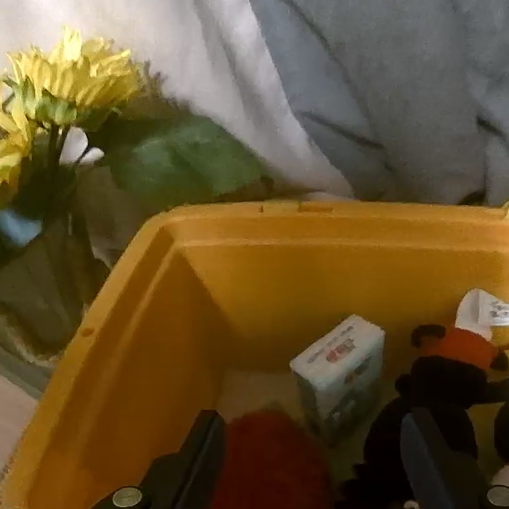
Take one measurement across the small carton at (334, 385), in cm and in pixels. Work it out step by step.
Real span ~ 5.7 cm
Opposite edges: (304, 409), (384, 347)
Apparent span = sqrt((384 - 304)**2 + (409 - 347)**2) = 101 px
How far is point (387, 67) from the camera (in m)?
0.210
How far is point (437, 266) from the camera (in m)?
0.214
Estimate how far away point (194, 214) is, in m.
0.216
